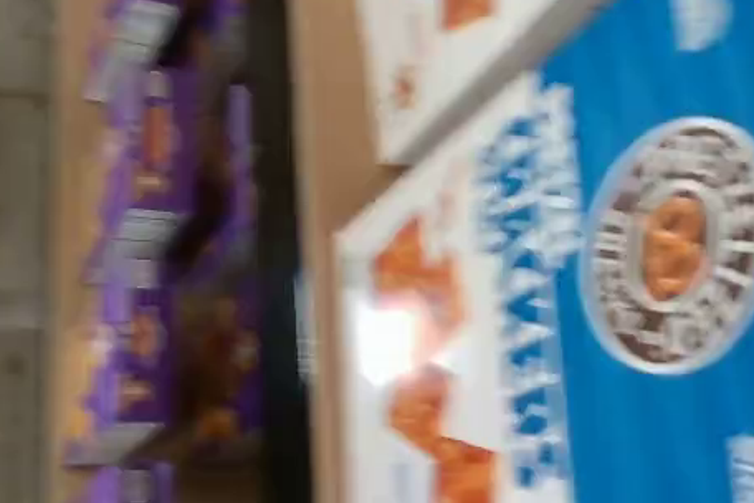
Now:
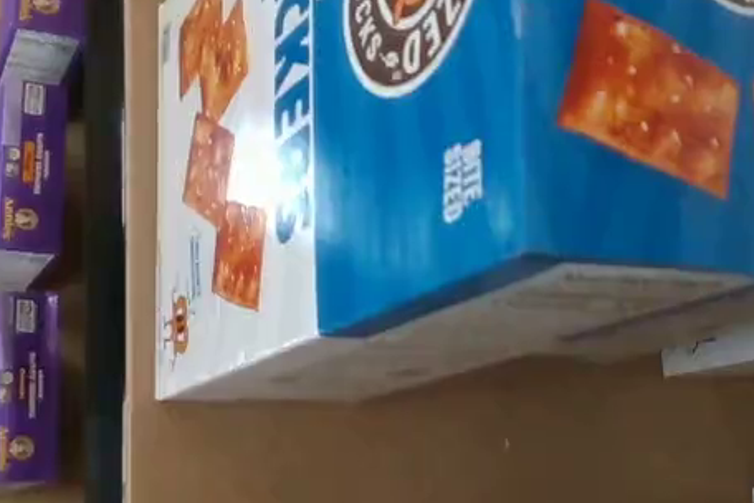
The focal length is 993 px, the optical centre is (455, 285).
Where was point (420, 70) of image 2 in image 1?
[690, 354]
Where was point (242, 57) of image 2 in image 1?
[457, 304]
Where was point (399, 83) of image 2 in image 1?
[663, 361]
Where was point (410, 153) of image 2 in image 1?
[687, 432]
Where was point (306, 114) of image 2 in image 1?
[545, 373]
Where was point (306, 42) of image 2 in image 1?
[535, 304]
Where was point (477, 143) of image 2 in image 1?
out of view
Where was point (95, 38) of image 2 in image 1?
[266, 256]
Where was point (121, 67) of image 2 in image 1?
[301, 287]
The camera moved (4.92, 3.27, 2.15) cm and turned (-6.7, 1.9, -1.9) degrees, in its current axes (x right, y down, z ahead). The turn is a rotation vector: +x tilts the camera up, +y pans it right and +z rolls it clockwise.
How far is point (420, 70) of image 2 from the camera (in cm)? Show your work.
Match in image 1: (690, 354)
Lens distortion: small
Corrected for the turn = (690, 354) rotated by (6.7, -1.9, 1.9) degrees = (655, 245)
Shift in x = 655 - 420 = 235 px
Pixels from centre = 655 - 455 = 200 px
Depth = (focal length × move right - pixels from centre × move ahead) / shift = (993 × 4.92 - 200 × 2.15) / 235 = (4885.56 - 430) / 235 = 4455.56 / 235 = 19.0 cm
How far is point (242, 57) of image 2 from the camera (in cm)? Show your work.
Match in image 1: (457, 304)
Lens distortion: small
Corrected for the turn = (457, 304) rotated by (6.7, -1.9, 1.9) degrees = (425, 187)
Shift in x = 425 - 242 = 183 px
Pixels from centre = 425 - 455 = -30 px
Depth = (focal length × move right - pixels from centre × move ahead) / shift = (993 × 4.92 - (-30) × 2.15) / 183 = (4885.56 - (-64.5)) / 183 = 4950.06 / 183 = 27.0 cm
